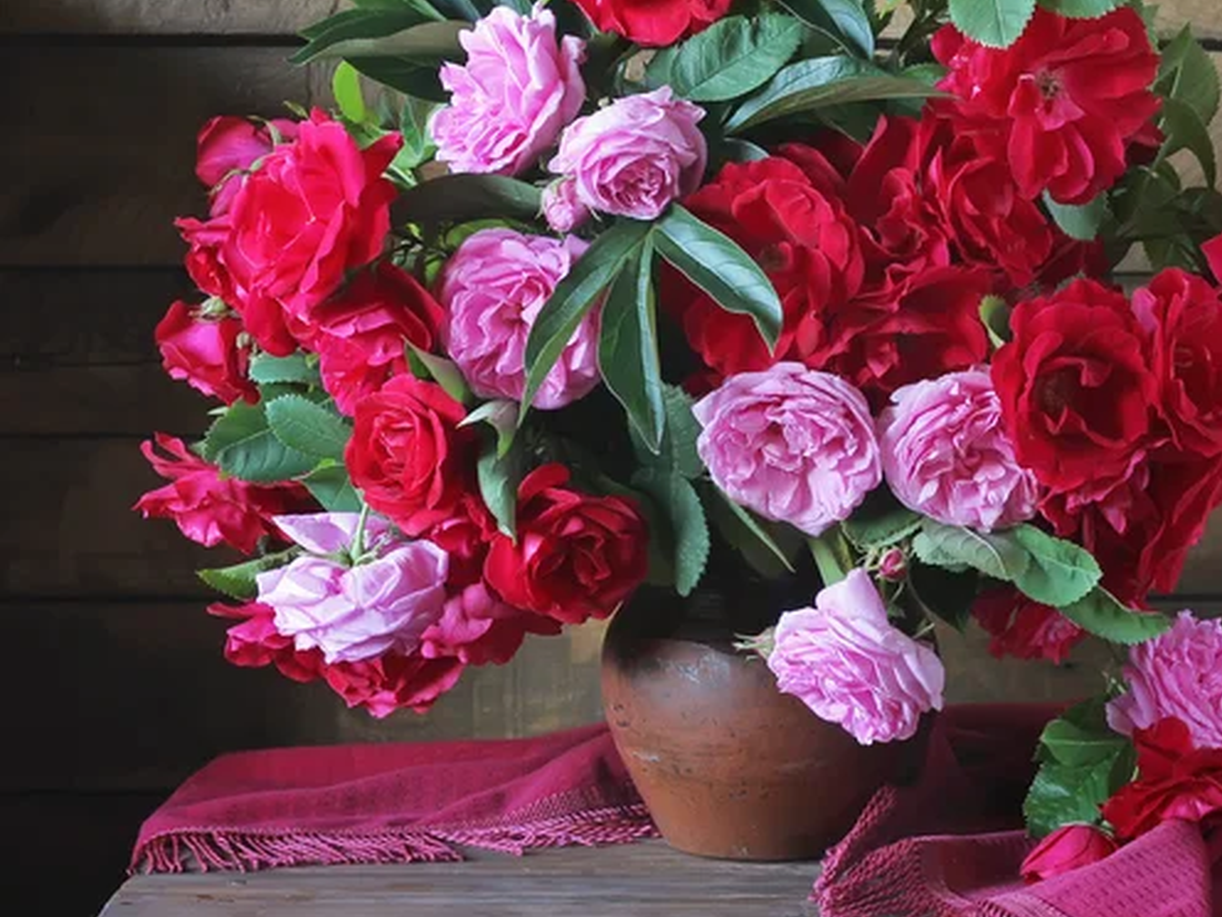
required jaw opening for the pale pink rose bloom @ (353,587): 0.077 m
the pale pink rose bloom @ (353,587) range from camera: 1.106 m
the green leaf @ (634,346) camera distance: 1.086 m
lens-to-clay vase @ (732,730) distance: 1.158 m
real length of the red rose @ (306,228): 0.088 m
the clay vase @ (732,730) width (real): 0.137 m
the red rose @ (306,228) camera range: 1.076 m
